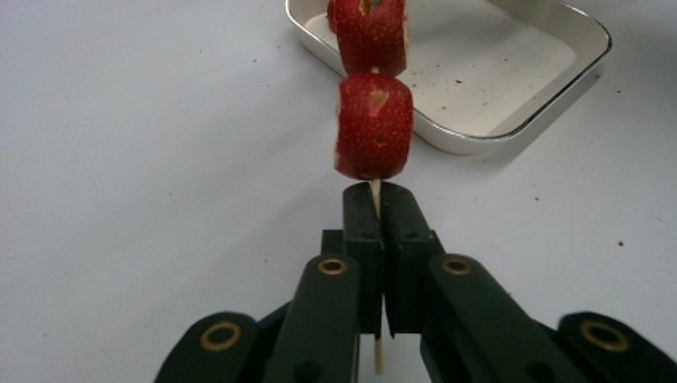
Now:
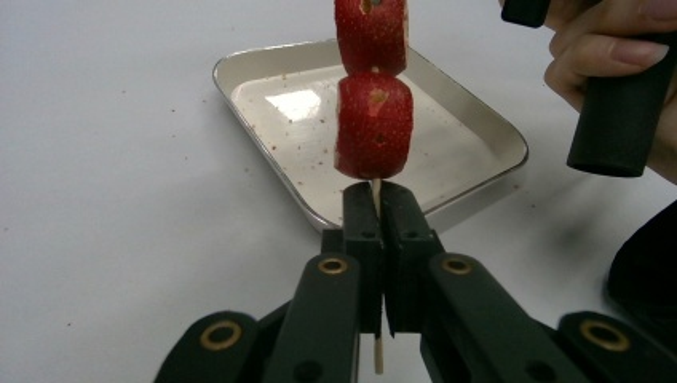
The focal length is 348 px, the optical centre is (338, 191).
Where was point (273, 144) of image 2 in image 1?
hidden
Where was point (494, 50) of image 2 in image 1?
out of view
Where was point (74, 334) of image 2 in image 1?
[273, 268]
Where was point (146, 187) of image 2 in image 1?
[267, 136]
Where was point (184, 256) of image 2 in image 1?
[331, 190]
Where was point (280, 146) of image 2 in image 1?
hidden
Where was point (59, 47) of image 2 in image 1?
[116, 18]
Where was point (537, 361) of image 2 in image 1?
on the gripper
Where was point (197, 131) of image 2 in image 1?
[286, 77]
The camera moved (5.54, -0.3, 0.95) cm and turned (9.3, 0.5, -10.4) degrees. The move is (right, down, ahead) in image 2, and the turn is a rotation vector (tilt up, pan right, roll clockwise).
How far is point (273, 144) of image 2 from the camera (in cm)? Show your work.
In image 1: hidden, so can't triangulate
Depth by eye: about 18.7 cm
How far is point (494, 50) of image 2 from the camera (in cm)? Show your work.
In image 1: out of view, so can't triangulate
Depth by eye: about 34.0 cm
